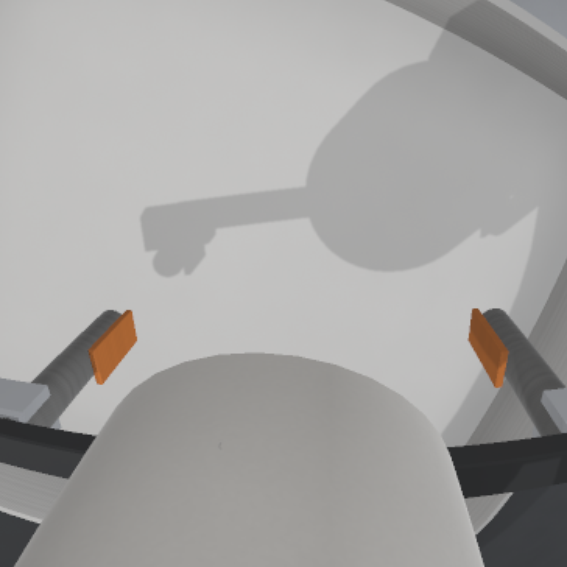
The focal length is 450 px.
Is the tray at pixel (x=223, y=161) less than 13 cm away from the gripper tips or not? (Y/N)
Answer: Y
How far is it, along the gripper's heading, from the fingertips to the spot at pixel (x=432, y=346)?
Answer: 6.3 cm
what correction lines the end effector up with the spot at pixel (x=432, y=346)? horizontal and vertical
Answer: 5.8 cm right; 4.1 cm down
